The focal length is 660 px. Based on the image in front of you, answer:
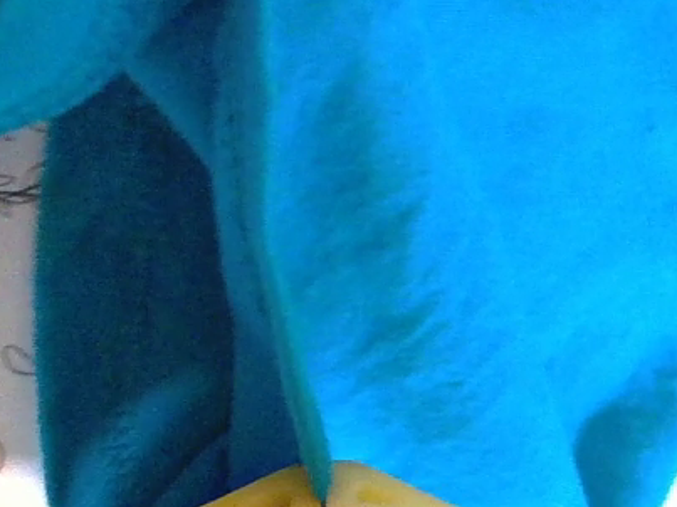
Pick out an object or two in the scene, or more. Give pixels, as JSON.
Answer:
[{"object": "blue cloth", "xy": [476, 192]}]

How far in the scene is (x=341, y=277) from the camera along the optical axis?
0.371 feet

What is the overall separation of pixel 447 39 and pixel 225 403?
7.9 centimetres

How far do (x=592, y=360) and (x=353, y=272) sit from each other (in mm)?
87

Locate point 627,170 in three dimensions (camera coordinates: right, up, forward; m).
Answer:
(0.072, 0.021, 0.166)

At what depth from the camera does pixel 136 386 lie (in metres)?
0.10

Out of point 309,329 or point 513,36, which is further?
point 513,36

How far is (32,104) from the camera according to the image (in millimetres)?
88

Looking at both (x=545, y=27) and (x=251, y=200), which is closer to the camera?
(x=251, y=200)

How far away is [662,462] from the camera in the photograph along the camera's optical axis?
7.07 inches

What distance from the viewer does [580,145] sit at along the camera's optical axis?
0.15 meters

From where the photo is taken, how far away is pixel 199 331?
108 mm

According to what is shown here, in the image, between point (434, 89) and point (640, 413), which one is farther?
point (640, 413)

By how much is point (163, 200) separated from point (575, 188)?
0.320 ft

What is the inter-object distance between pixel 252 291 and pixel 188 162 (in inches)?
0.91

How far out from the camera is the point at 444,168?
4.59 inches

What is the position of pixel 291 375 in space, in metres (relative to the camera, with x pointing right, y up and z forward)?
(-0.007, -0.018, 0.096)

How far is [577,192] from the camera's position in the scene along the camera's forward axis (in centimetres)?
15.5
